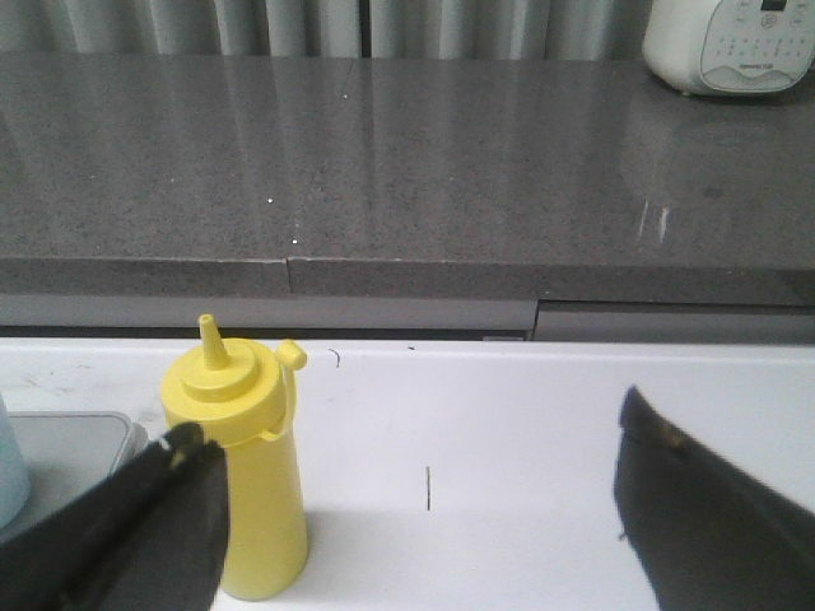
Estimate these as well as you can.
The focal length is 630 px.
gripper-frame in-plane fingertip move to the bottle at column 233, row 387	left 0.086 m; down 0.079 m
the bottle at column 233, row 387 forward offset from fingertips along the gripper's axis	0.168 m
